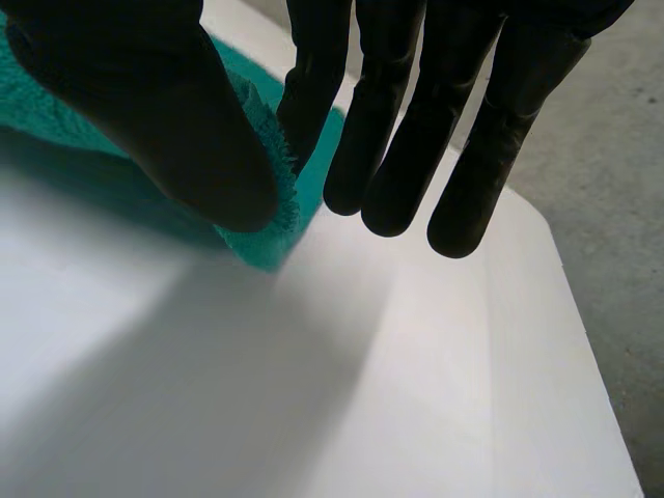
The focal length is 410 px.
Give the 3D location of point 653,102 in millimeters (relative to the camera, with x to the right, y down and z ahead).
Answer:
(457, -202, 569)

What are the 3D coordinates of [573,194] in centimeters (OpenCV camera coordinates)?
(39.6, -8.3, 65.7)

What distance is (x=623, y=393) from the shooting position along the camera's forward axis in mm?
800

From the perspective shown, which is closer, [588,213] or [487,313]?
[487,313]

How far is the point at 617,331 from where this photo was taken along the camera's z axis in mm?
743

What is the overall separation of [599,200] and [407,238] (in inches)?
19.02

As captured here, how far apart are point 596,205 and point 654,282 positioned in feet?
0.57

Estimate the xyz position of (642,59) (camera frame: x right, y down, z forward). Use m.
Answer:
(0.428, -0.253, 0.551)

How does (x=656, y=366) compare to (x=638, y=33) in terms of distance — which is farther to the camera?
(x=656, y=366)

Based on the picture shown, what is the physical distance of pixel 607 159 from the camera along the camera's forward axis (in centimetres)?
61.8

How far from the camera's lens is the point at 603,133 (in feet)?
1.99

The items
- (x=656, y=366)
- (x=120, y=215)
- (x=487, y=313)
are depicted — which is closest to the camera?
(x=120, y=215)

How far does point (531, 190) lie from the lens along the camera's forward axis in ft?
2.21

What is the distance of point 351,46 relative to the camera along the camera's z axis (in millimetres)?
654

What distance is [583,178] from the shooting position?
0.64 m

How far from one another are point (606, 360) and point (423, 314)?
0.71m

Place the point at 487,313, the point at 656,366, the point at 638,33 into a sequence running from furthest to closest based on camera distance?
the point at 656,366 > the point at 638,33 > the point at 487,313

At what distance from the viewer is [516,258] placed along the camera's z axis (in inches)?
17.68

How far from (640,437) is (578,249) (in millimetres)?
455

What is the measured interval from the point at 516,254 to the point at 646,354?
511mm

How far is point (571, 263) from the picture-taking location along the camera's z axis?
71.0cm

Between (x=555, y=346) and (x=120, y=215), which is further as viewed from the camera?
(x=555, y=346)

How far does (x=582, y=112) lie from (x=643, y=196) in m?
0.17
